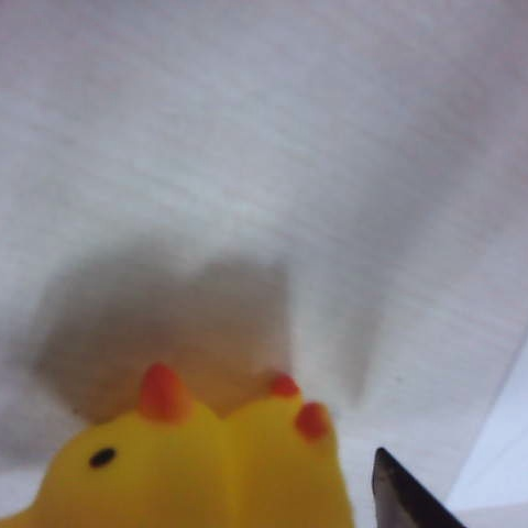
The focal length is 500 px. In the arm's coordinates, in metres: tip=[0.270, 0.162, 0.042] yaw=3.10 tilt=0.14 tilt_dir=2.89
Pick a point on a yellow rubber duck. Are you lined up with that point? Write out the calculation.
Yellow rubber duck: pixel (172, 464)
Where the gripper would land: (179, 407)
Gap right in the picture: about -0.002 m
Gap up in the picture: about 0.013 m, after correcting for the viewing angle (in raw pixels, the point is below the landing spot)
Picture right, in the arm's axes = (cos(yaw), sin(yaw)) = (cos(3.10), sin(3.10)) = (-0.999, 0.042)
Picture up, in the arm's axes = (-sin(yaw), cos(yaw)) = (-0.042, -0.999)
Move = gap right * picture right + gap up * picture up = -0.002 * (-0.999, 0.042) + 0.013 * (-0.042, -0.999) = (0.001, -0.013) m
New position = tip + move = (0.270, 0.162) + (0.001, -0.013) = (0.271, 0.149) m
Distance to move = sqrt(0.001^2 + (-0.013)^2) = 0.013 m
Lined up (within 0.02 m)? 0.013 < 0.02, so yes
